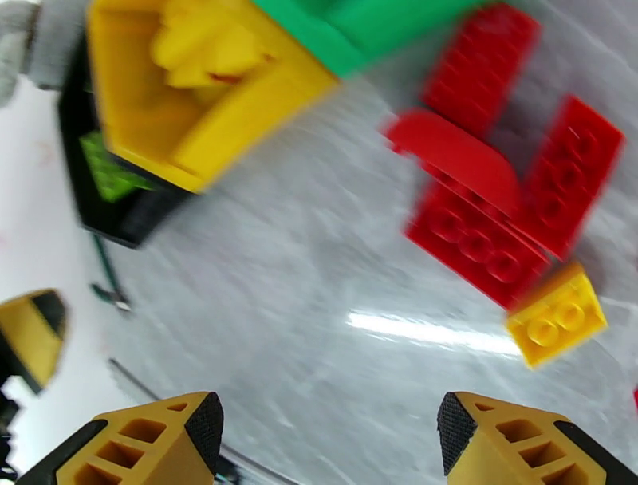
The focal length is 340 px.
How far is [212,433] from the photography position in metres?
0.082

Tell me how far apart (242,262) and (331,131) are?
0.119 meters

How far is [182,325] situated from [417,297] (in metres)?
0.254

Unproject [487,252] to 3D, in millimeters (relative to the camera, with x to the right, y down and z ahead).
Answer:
(70, 3, 137)

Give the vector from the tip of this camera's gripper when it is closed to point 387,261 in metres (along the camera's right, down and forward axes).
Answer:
(0.030, -0.040, 0.097)

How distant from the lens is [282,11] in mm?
103

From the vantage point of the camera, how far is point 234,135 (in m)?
0.166

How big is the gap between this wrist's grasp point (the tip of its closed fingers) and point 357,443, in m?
0.199

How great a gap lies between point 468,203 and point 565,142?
5.3 centimetres

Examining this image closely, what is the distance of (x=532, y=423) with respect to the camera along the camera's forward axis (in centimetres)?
6.2

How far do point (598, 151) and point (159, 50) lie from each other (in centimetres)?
23.0

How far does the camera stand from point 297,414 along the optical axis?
0.274 m

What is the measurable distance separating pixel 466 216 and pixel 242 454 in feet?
1.344

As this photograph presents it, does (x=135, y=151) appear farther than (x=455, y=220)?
Yes

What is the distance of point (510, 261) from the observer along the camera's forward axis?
0.132m

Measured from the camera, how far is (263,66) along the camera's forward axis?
149 millimetres

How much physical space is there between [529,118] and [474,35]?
0.047m

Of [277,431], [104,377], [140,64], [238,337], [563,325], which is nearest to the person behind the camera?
[563,325]

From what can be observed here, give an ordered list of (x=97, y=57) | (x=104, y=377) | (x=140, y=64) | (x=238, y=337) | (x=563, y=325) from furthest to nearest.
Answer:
(x=104, y=377), (x=238, y=337), (x=140, y=64), (x=97, y=57), (x=563, y=325)

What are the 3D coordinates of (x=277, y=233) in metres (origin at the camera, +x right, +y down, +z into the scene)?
(-0.033, -0.008, 0.220)

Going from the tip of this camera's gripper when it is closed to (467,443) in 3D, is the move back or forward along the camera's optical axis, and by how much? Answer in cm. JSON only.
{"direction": "back", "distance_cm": 2.1}

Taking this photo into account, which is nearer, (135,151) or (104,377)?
(135,151)

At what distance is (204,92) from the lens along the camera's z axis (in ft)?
0.693

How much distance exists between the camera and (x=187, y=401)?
3.08 inches

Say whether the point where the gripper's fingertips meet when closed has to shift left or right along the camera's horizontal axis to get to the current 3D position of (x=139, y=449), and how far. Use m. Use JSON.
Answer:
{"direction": "left", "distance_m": 0.044}

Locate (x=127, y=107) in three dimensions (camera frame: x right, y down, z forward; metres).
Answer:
(-0.124, -0.085, 0.166)

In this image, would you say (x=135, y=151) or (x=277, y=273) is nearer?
(x=135, y=151)
